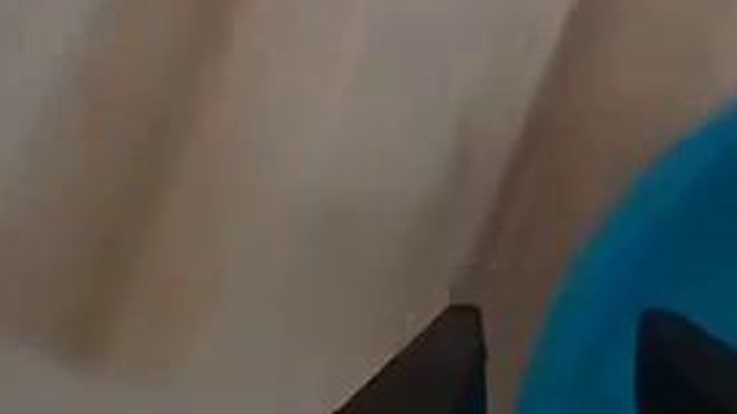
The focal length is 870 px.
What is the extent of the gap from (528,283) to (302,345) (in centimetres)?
5.3

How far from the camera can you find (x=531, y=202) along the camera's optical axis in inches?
7.82

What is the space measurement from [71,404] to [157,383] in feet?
0.055

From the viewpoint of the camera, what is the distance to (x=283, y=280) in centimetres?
19.1

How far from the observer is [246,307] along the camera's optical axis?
19.0 cm

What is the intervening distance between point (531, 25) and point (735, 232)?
6.7 centimetres

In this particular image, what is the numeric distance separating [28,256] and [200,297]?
3.4 centimetres

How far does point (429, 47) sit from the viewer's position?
0.194 metres

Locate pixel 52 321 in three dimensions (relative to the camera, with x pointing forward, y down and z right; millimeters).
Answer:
(184, 23, -62)

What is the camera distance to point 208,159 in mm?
188

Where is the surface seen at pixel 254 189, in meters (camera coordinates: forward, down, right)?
(0.190, -0.004, -0.023)

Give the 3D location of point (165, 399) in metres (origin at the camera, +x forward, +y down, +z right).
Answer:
(0.188, 0.040, -0.041)

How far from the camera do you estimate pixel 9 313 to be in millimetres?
183

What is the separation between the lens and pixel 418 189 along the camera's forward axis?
19.5 cm

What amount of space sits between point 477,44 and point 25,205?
0.325 feet

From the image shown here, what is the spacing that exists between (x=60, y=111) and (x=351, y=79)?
58 millimetres

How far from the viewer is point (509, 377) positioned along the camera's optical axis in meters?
0.199

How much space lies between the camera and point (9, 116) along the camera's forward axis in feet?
0.595
